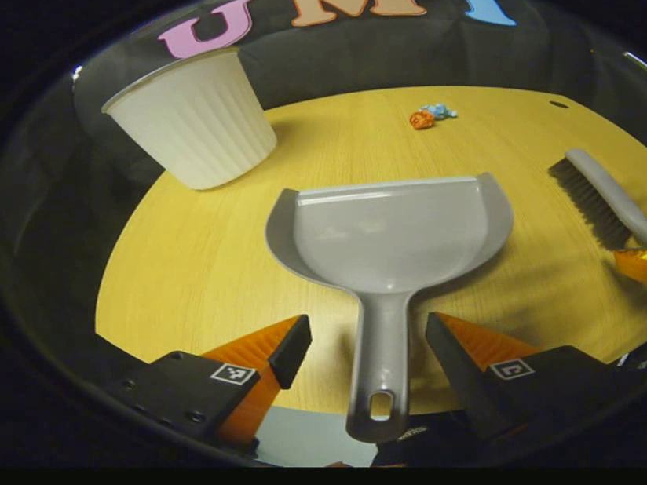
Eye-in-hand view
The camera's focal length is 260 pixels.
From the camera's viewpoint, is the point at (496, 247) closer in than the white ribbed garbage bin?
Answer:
yes
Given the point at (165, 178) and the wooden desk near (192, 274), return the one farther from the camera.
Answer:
the point at (165, 178)
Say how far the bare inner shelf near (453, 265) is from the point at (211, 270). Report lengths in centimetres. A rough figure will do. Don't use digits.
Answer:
not in frame
